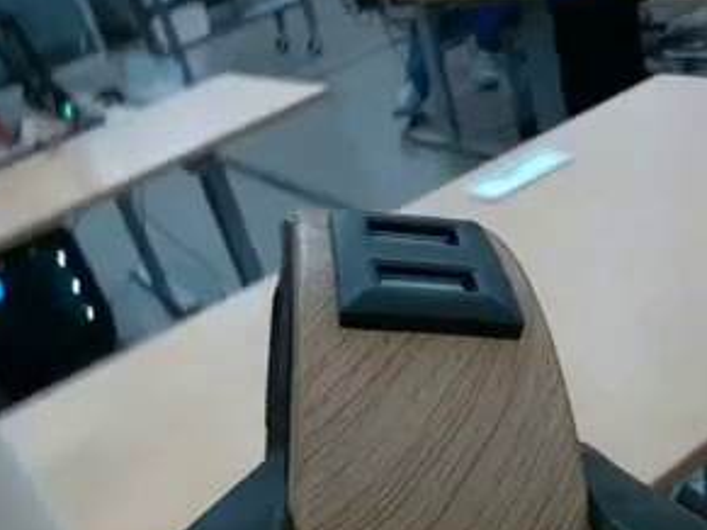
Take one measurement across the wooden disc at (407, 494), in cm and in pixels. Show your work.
Real size ≈ 3.2 cm
Opposite edges: (287, 500), (583, 487)
Size in pixels = √((583 - 287)² + (500 - 487)²) = 296 px
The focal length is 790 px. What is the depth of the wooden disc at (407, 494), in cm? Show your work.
Depth = focal length · real size / size in pixels = 790 · 3.2 / 296 = 8.5 cm
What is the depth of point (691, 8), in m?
1.820
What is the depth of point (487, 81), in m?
3.352
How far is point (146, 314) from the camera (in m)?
2.673
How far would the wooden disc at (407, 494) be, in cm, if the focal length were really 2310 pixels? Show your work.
Depth = focal length · real size / size in pixels = 2310 · 3.2 / 296 = 25.0 cm
